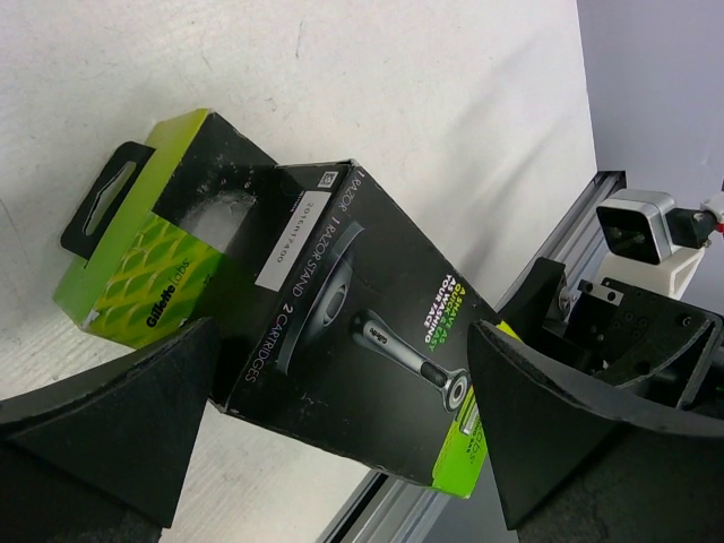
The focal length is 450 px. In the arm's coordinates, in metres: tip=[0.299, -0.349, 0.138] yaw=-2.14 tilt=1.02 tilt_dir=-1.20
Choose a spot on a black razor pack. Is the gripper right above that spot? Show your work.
Black razor pack: pixel (373, 322)
Going straight down, the gripper lands at: (324, 322)
Gap right in the image ≈ 0.024 m
Gap up in the image ≈ -0.004 m
Image right, in the arm's axes = (cos(yaw), sin(yaw)) = (cos(-2.14), sin(-2.14)) = (-0.539, -0.842)
Image up, in the arm's axes = (-sin(yaw), cos(yaw)) = (0.842, -0.539)
Move = gap right · image right + gap up · image up = 0.024 · (-0.539, -0.842) + (-0.004) · (0.842, -0.539) = (-0.016, -0.018) m
Target = tip + move = (0.299, -0.349) + (-0.016, -0.018) = (0.283, -0.367) m
Length of the move = √((-0.016)² + (-0.018)²) = 0.024 m
Lined up (within 0.02 m)? 0.024 ≥ 0.02, so no
